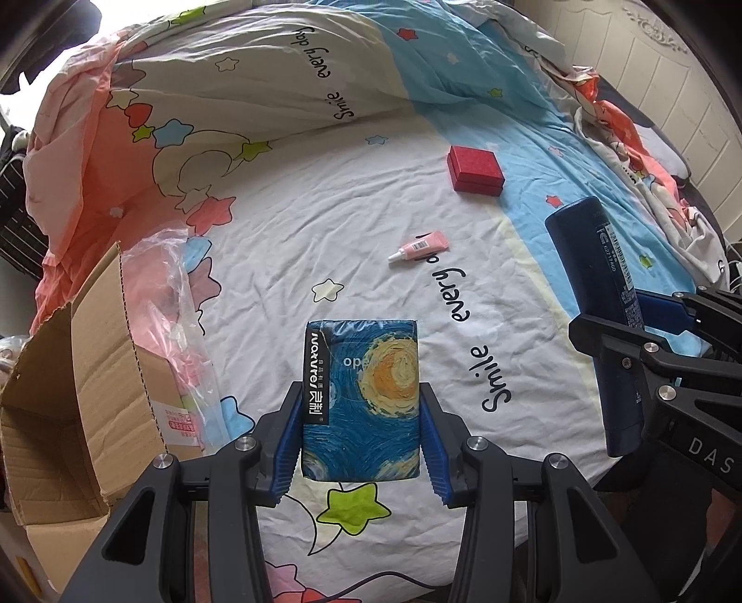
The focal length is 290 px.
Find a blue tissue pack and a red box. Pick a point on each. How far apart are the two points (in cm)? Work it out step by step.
Blue tissue pack: at (361, 380), depth ≈ 10.3 cm
Red box: at (475, 170), depth ≈ 32.1 cm
Difference across the image ≈ 26.6 cm
Depth difference = 32.1 - 10.3 = 21.8 cm
Total distance = sqrt(difference across the image^2 + depth difference^2) = sqrt(26.6^2 + 21.8^2) = 34.4 cm
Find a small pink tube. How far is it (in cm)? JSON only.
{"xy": [434, 241], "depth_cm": 31.0}
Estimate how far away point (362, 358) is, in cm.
10.5
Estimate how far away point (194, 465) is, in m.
0.068
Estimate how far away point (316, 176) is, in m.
0.372
